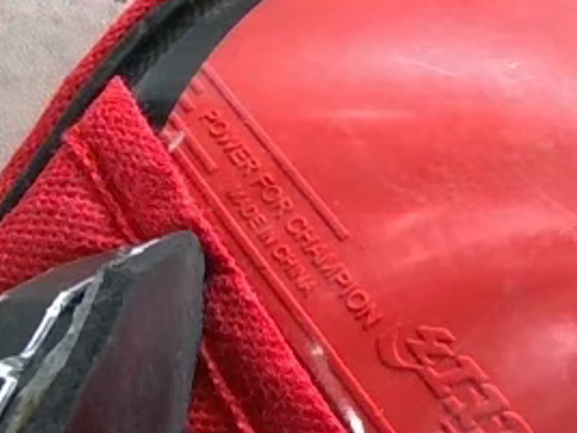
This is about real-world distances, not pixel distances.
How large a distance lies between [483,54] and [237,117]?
33 mm

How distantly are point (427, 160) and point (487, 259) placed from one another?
15 millimetres

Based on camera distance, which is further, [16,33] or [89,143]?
[16,33]

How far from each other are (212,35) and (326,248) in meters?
0.035

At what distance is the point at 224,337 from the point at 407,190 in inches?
1.10

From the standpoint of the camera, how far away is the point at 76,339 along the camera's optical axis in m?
0.072

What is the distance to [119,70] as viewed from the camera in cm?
11.5

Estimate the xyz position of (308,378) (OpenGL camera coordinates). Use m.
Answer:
(0.003, -0.018, -0.097)

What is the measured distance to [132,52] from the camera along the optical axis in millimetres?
116

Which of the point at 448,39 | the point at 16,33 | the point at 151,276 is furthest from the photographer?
the point at 16,33

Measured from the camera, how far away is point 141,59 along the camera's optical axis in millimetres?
116

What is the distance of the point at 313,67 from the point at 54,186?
0.115 feet

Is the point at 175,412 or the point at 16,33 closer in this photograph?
the point at 175,412

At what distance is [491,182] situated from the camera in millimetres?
103

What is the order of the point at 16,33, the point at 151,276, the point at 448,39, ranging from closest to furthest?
1. the point at 151,276
2. the point at 448,39
3. the point at 16,33

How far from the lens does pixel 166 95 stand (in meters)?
0.113

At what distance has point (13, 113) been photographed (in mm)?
137

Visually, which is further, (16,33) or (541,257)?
(16,33)

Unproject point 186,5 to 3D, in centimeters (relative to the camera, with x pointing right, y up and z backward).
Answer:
(-1.4, 2.9, -11.9)

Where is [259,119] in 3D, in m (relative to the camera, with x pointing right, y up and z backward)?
(-0.003, 0.012, -0.108)

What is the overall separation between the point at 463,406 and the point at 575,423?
0.042 ft

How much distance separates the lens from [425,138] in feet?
0.346

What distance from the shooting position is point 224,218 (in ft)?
0.344
